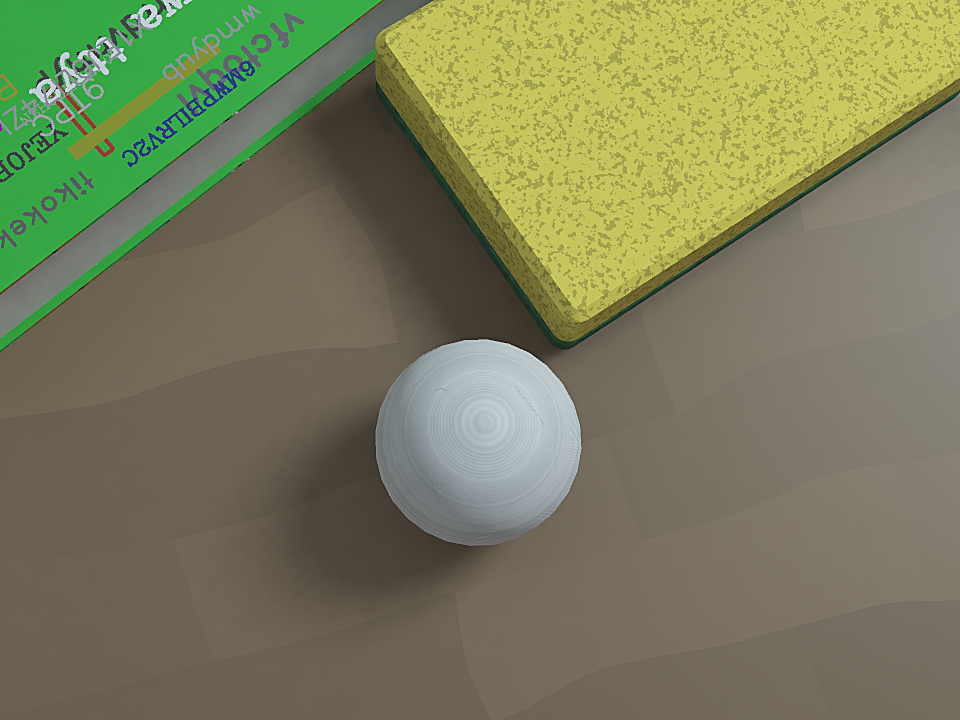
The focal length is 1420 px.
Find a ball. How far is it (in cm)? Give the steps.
Position in the image: (477, 442)
Edges: (478, 340), (478, 545)
Size in pixels = 545 - 340 = 205 px
Actual size: about 3.8 cm
Depth = focal length * actual size / size in pixels = 1420 * 3.8 / 205 = 26.3 cm
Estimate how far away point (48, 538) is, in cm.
28.4
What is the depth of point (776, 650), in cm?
28.8
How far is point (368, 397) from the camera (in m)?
0.295
